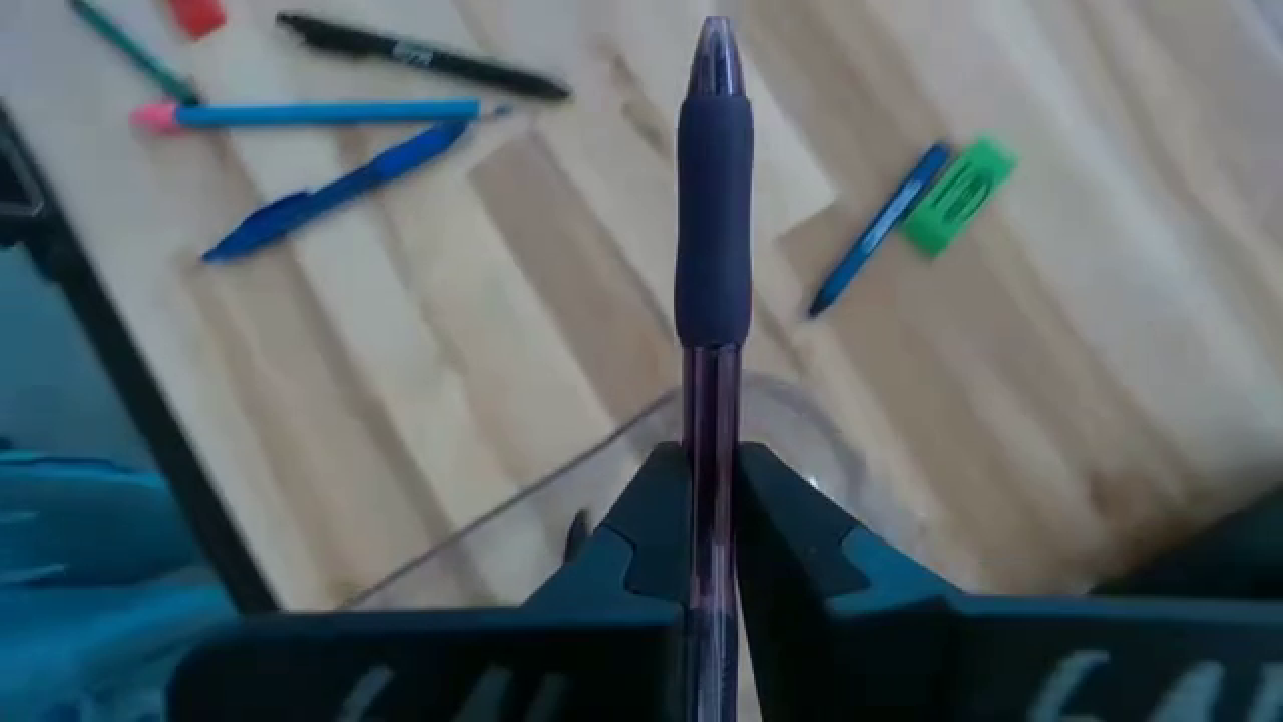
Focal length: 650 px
Do you think the green eraser near (959, 193) is narrow enough for the gripper fingers if they open to 4.8 cm?
A) Yes
B) No
=> A)
With the purple-blue pen near (714, 127) as the goal, is the required motion of the dark blue pen near (915, 183) to the left or to the right in the image?
A) left
B) right
=> A)
Compared with the black pen near (349, 41), is the green eraser near (959, 193) on the right or the left in the picture?
A) right
B) left
=> A)
Is the purple-blue pen near (714, 127) farther from the camera than the dark blue pen near (915, 183)? Select farther if so, closer if not.
A) closer
B) farther
=> A)
To get to the black pen near (349, 41), what vertical direction in the photo does the green eraser near (959, 193) need to move in?
A) down
B) up
=> B)
To be at the purple-blue pen near (714, 127), must the black pen near (349, 41) go farther from the camera or closer to it?
A) closer
B) farther
=> A)
Which way does the dark blue pen near (915, 183) have to go in the picture to reach the black pen near (349, 41)? Up or down?
A) up
B) down
=> A)
The purple-blue pen near (714, 127) is the target. Does the green eraser near (959, 193) need to go farther from the camera or closer to it to reach it? Select one.
A) closer
B) farther
=> A)
